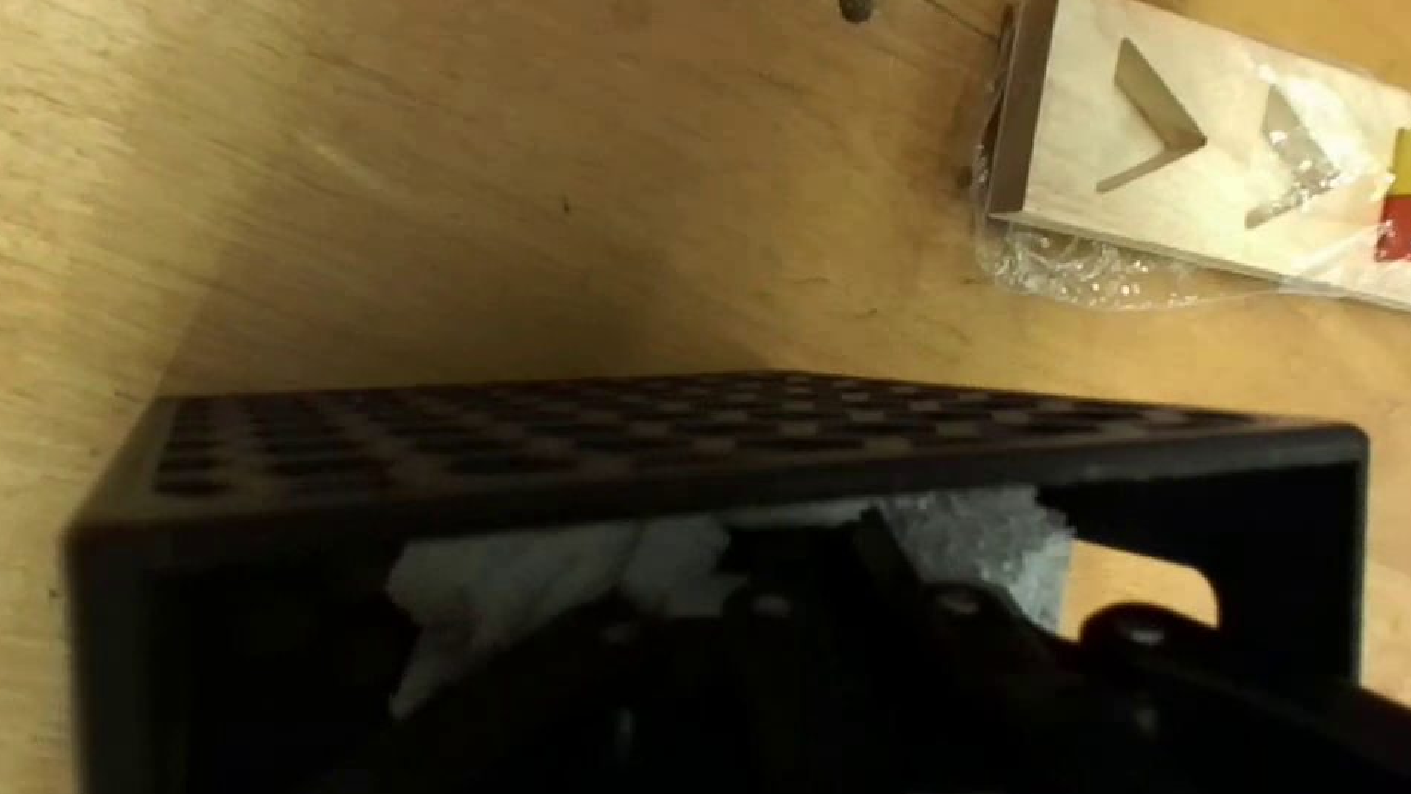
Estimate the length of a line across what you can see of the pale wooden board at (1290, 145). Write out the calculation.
Physical span ≈ 5.4 cm
Opposite edges: (1260, 276), (1310, 60)
Apparent span = √((1310 − 1260)² + (276 − 60)²) = 222 px
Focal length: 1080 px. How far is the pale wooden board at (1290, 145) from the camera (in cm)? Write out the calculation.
Depth = focal length × physical span ÷ apparent span = 1080 × 5.4 ÷ 222 = 26.3 cm
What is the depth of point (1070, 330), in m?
0.276
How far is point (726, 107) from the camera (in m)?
0.237
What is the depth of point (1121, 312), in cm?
28.1
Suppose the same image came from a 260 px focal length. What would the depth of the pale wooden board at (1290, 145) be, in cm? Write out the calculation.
Depth = focal length × physical span ÷ apparent span = 260 × 5.4 ÷ 222 = 6.3 cm
